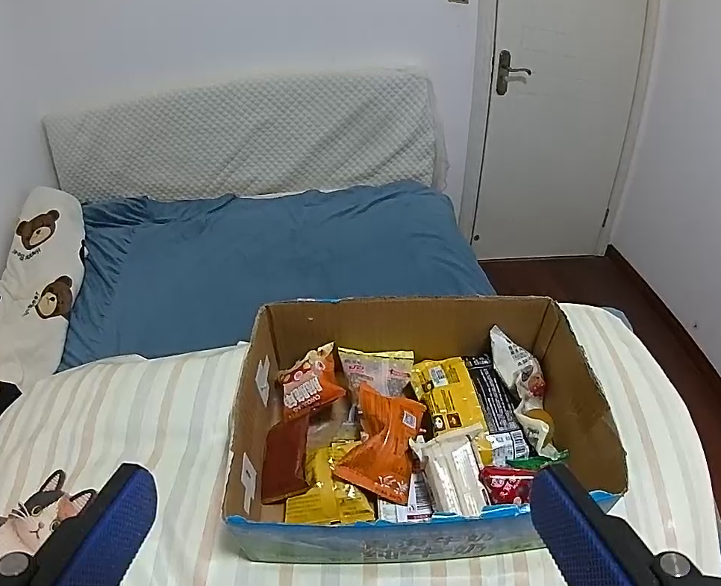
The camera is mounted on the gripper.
I need to know which is nearer the camera, the blue duvet at [277, 257] or the red pack at [508, 485]. The red pack
Distance of the striped blanket at [157, 414] from the lens (inches)? A rough figure will do. Approximately 19in
How much is the distance from the red pack at [508, 485] to the blue duvet at [277, 257] (inches)? A rough figure will do. Approximately 43in
What depth would a depth sensor at the camera report for the dark bar at [497, 396] (inches)? A rough figure will do. Approximately 18in
Is the shut door at [568, 48] nearer to the point the photo was taken from than the bear-print pillow at [1, 340]? Nope
How far away from the viewer does the padded headboard at [239, 134] sit (inches)? A rough figure will do. Approximately 63in
